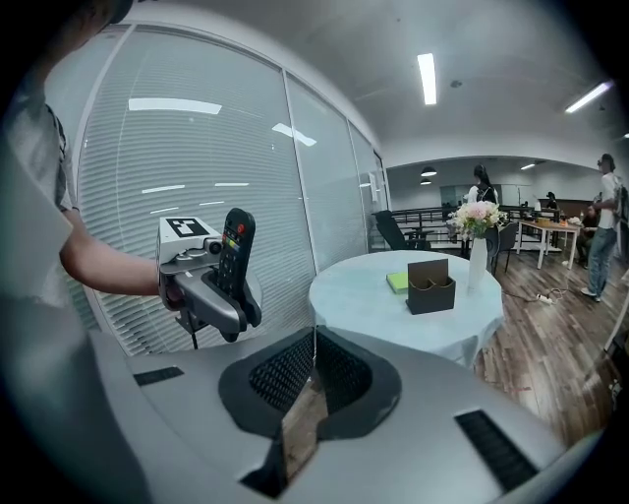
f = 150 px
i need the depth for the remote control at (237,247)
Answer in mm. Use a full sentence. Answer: The remote control at (237,247) lies at roughly 119 millimetres from the camera.
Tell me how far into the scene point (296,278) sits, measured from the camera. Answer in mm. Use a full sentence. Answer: Along the camera's viewing axis, point (296,278) is 893 millimetres out.
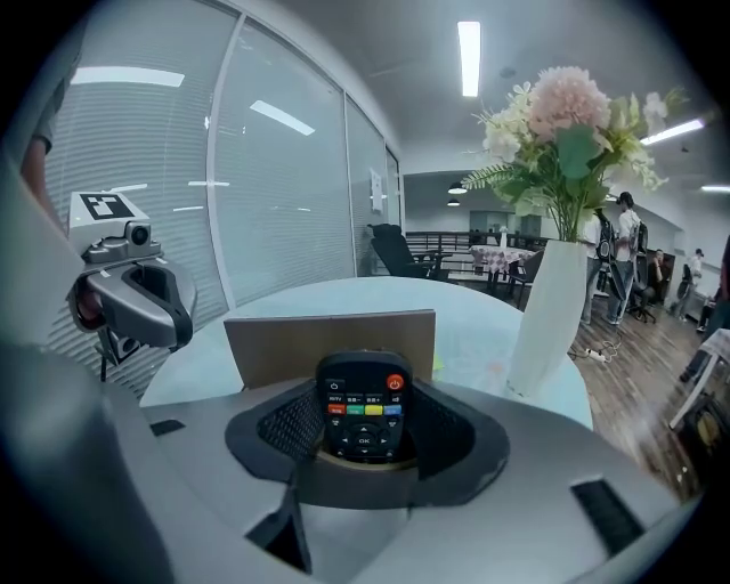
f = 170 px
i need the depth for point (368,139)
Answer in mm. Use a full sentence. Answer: Point (368,139) lies at roughly 1582 millimetres from the camera.
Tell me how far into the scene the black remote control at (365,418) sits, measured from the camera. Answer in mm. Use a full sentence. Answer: Along the camera's viewing axis, the black remote control at (365,418) is 81 millimetres out.
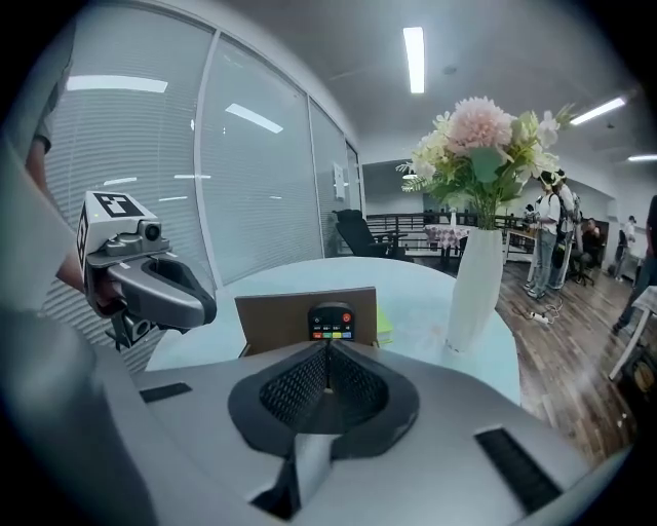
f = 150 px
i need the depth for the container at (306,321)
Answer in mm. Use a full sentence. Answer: The container at (306,321) lies at roughly 158 millimetres from the camera.
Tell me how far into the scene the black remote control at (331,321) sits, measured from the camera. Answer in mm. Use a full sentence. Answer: Along the camera's viewing axis, the black remote control at (331,321) is 142 millimetres out.
